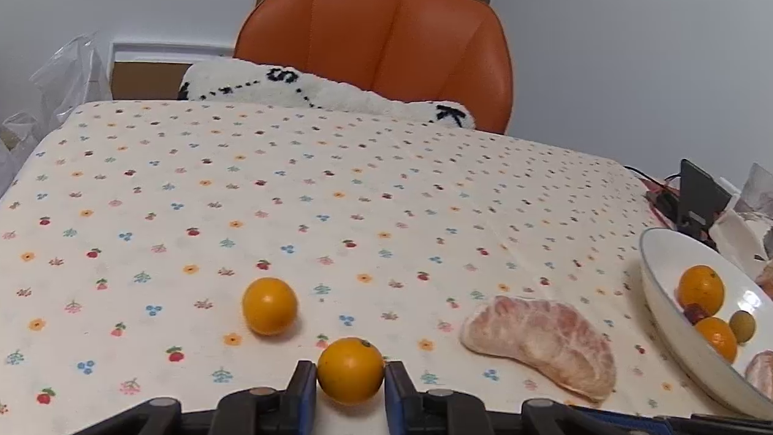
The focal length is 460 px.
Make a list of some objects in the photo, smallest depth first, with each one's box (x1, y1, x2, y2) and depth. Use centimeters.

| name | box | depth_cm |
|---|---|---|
| black white fluffy cloth | [178, 58, 476, 129] | 66.0 |
| white plastic bag | [30, 36, 112, 133] | 113.1 |

